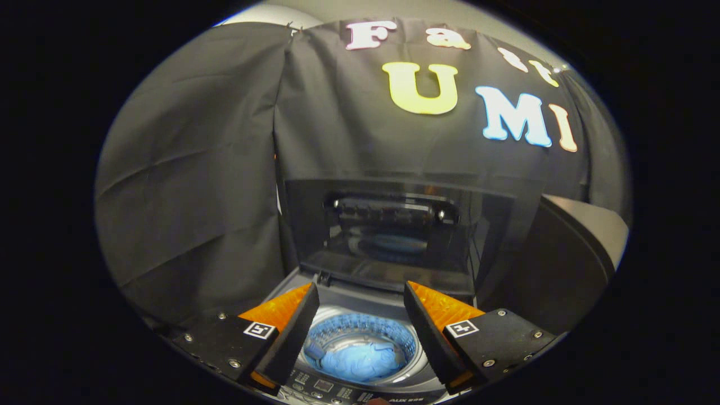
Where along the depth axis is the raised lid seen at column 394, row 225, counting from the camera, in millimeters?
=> 262 mm
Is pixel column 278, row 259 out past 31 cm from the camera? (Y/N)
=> Y
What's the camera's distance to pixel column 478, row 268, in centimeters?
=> 23.3 cm
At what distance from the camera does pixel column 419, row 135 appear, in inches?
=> 25.5 in
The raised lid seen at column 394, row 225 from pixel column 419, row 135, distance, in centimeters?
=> 55.6 cm
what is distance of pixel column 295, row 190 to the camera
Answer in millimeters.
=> 297 mm
